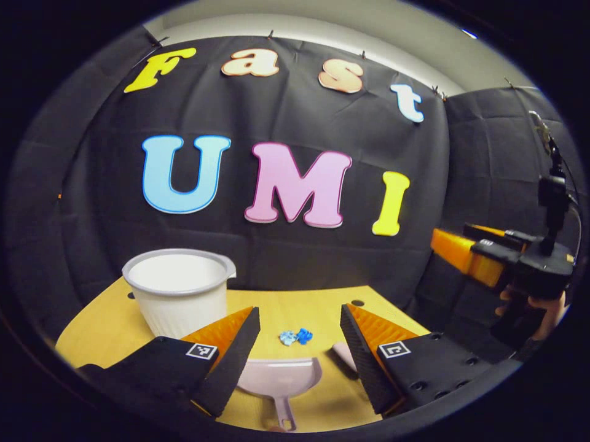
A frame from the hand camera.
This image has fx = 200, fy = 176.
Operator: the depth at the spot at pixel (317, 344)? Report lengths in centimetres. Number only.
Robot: 39.9
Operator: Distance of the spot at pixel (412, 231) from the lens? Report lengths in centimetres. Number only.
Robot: 80.2
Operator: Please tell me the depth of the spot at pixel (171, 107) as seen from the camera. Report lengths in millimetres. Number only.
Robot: 453
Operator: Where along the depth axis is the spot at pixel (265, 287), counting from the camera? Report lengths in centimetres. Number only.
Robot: 67.7
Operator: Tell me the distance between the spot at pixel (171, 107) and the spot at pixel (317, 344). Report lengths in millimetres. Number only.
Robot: 917
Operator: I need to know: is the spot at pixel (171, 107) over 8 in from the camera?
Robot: yes
